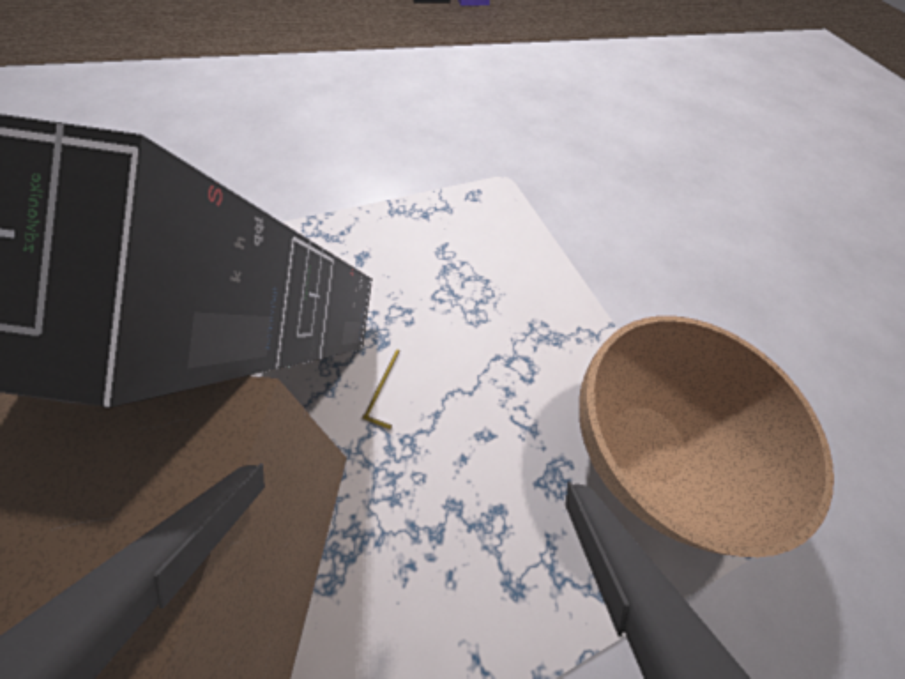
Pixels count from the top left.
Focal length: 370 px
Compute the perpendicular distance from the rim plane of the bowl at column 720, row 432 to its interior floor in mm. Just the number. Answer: 53
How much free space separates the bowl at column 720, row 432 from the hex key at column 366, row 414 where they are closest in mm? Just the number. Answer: 109
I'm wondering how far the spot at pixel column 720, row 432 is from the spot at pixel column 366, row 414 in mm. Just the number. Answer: 216
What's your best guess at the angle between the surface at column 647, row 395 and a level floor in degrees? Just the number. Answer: 37
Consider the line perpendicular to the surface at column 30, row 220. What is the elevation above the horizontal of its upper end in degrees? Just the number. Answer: 59
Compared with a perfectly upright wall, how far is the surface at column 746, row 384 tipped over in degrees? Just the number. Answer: 18
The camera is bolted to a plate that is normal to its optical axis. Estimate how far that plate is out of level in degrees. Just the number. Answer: 29
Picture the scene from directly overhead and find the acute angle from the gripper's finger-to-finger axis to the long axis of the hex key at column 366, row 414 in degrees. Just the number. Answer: 74
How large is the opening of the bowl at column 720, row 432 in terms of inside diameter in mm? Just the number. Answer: 113
